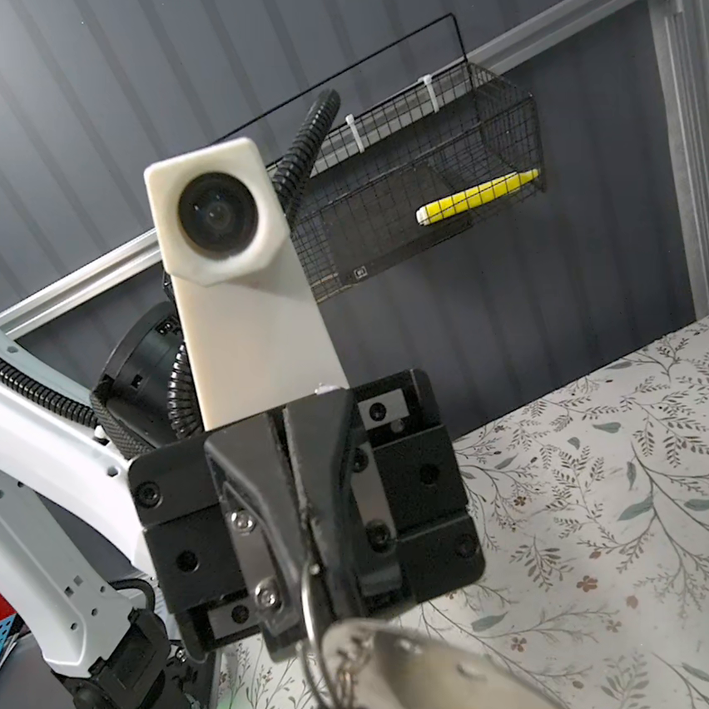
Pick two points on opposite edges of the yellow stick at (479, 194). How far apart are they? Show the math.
True size ≈ 12.0 cm
Edge pixels: (417, 218), (538, 173)
Size in pixels = sqrt((538 - 417)^2 + (218 - 173)^2) = 129 px
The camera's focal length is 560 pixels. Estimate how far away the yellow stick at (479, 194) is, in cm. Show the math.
Distance = focal length * true size / size in pixels = 560 * 12.0 / 129 = 52.1 cm
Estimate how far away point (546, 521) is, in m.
0.57
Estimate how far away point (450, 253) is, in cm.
70.4
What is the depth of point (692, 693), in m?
0.38
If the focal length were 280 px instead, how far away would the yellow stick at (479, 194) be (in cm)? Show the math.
Distance = focal length * true size / size in pixels = 280 * 12.0 / 129 = 26.0 cm
